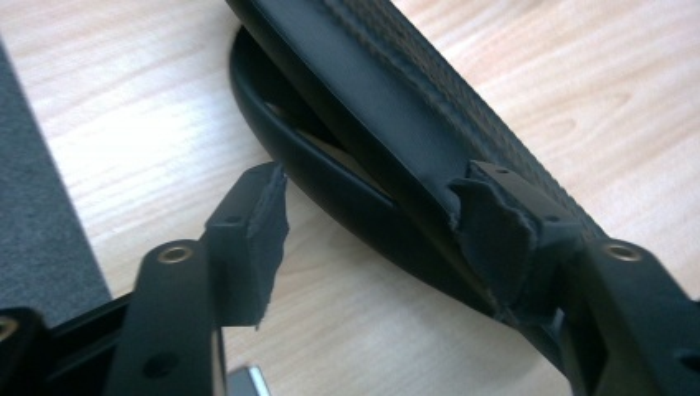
Q1. Distance from camera: which is greater, the spot at x=122, y=48 or the spot at x=397, y=91?
A1. The spot at x=122, y=48.

Q2. Of the spot at x=312, y=43 and the spot at x=302, y=340, which one is farther from the camera?
A2. The spot at x=302, y=340.

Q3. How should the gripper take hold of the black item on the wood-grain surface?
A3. Close the fingers gently around its edge and check that the grip is steady before lifting.

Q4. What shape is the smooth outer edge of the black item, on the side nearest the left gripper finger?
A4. Curved, like an arc

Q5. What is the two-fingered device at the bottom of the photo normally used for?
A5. Gripping and picking things up

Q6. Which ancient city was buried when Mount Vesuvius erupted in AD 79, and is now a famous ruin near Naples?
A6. Pompeii

